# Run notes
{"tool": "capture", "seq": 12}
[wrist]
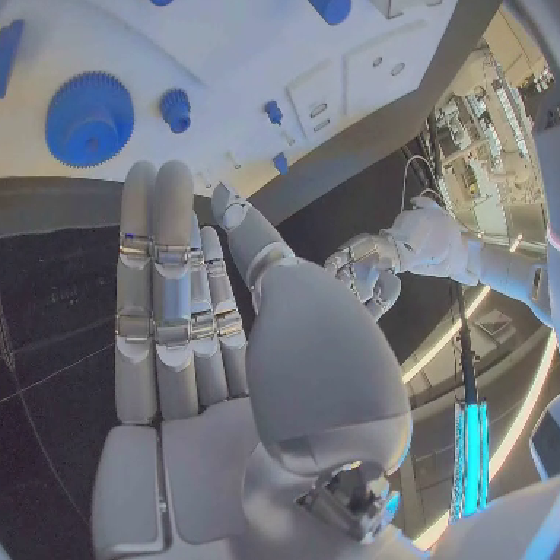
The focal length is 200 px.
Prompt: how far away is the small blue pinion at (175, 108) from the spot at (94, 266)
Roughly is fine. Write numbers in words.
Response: seventy-three centimetres

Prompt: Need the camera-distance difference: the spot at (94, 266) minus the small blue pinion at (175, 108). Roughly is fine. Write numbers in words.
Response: forty-one centimetres

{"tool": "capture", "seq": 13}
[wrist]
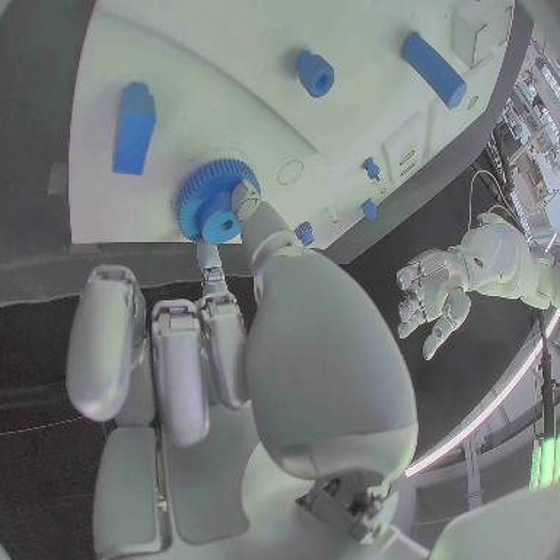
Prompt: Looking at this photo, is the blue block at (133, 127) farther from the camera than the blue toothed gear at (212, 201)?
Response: no

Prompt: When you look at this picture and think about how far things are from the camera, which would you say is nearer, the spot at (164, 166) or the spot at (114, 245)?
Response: the spot at (164, 166)

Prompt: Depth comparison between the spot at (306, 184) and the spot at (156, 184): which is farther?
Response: the spot at (306, 184)

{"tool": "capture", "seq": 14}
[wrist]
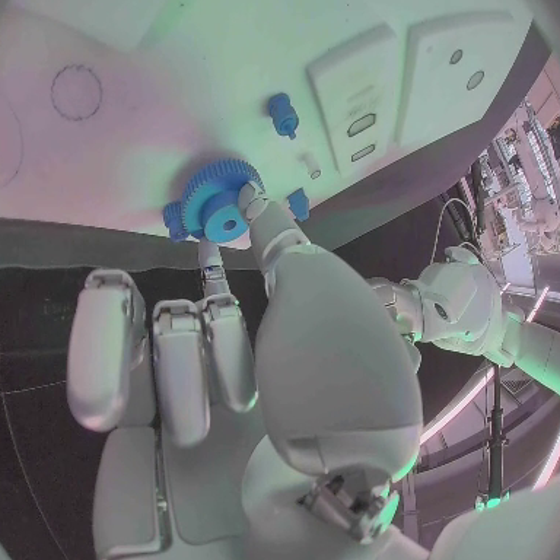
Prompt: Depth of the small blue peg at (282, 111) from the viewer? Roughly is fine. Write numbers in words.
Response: nine centimetres

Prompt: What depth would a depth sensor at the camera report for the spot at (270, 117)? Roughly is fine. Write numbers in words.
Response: ten centimetres

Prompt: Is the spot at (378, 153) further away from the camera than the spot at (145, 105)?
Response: yes

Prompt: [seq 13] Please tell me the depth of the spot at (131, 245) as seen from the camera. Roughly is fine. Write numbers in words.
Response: thirteen centimetres

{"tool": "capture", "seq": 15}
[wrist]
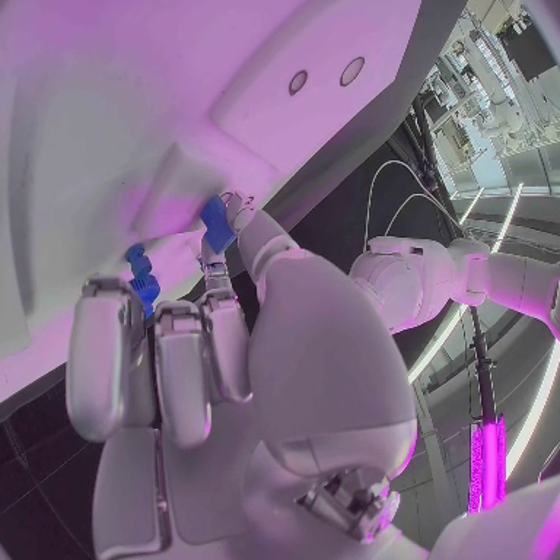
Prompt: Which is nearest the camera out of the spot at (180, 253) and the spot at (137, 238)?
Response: the spot at (137, 238)

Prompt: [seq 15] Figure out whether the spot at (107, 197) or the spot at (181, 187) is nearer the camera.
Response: the spot at (107, 197)

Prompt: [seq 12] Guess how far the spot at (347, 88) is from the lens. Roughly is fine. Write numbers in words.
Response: eighteen centimetres

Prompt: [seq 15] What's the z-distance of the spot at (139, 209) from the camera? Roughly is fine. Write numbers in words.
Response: eight centimetres

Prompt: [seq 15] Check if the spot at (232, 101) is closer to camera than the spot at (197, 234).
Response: yes

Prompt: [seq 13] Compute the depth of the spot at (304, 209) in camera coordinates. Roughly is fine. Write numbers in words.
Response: twenty-one centimetres

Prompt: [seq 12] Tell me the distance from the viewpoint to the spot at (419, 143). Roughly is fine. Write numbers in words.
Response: sixty-three centimetres

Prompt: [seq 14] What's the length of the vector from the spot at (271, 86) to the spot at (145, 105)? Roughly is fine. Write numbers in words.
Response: six centimetres

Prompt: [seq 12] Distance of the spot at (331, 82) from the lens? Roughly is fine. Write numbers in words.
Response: seventeen centimetres

